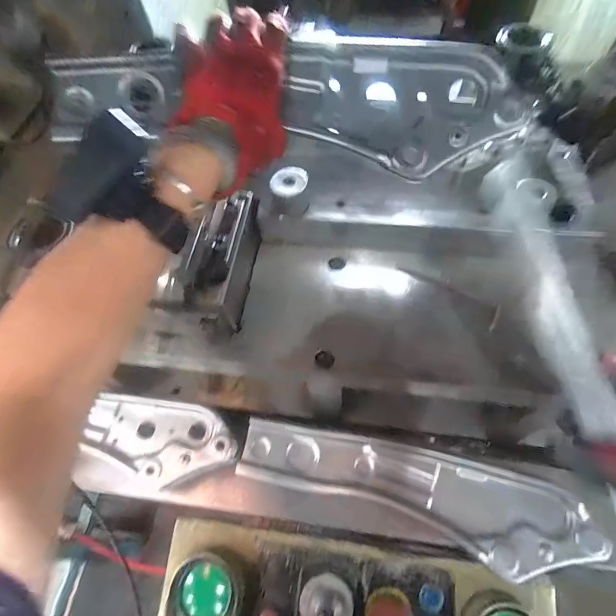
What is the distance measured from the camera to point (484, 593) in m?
0.491

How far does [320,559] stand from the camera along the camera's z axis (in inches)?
20.31

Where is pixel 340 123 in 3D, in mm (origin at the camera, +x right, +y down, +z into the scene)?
(31, -175, 364)

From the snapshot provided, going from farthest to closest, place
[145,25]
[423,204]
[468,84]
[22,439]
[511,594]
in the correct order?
[145,25]
[511,594]
[423,204]
[468,84]
[22,439]

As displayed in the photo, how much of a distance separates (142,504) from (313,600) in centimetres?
81.6

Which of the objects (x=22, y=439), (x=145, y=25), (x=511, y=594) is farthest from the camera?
(x=145, y=25)

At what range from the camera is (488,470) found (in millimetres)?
481

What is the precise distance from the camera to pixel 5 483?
208 millimetres

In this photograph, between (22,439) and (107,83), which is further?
(107,83)

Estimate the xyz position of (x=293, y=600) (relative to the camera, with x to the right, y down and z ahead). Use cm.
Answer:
(-1.8, 38.2, 50.3)

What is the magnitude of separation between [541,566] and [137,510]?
42.01 inches

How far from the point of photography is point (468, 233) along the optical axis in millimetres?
395

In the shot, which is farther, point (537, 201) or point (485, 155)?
point (485, 155)

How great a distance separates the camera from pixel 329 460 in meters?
0.513

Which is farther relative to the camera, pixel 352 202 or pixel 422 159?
pixel 352 202

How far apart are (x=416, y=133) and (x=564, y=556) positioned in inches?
19.19

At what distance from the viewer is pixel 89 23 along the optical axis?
2.418 ft

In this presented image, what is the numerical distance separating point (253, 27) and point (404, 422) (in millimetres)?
504

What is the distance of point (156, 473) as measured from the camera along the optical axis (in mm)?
514

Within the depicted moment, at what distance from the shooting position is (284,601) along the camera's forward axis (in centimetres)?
50.6

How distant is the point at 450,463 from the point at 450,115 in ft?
1.323

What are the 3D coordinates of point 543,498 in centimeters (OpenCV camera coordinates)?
(28.1, 22.7, 45.9)

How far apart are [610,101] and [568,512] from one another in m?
0.483
